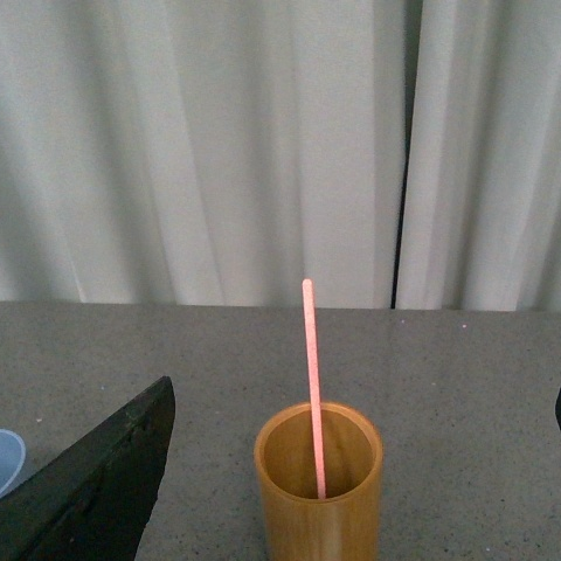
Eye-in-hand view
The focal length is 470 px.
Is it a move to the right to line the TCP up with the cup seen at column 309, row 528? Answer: nope
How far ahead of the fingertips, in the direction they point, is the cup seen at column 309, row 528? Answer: 83 millimeters
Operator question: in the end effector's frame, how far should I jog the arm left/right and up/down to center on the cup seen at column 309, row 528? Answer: left: 14 millimeters and down: 181 millimeters
